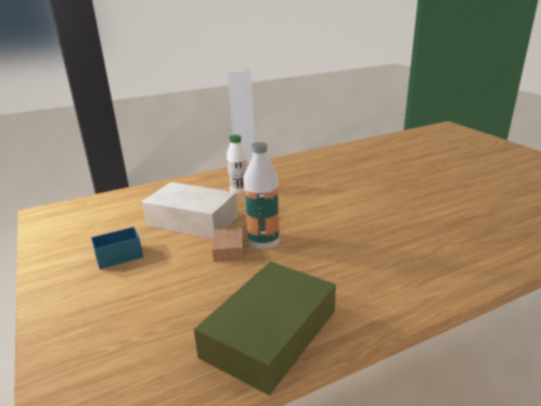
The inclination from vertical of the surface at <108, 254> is 0°.
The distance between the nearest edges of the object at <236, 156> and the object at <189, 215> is 4 inches.
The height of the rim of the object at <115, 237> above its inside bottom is 2 inches.
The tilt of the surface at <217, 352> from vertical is 0°.
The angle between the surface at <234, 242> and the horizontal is 1°.
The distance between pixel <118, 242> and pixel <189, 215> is 6 inches.
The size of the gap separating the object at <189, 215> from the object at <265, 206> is 3 inches.
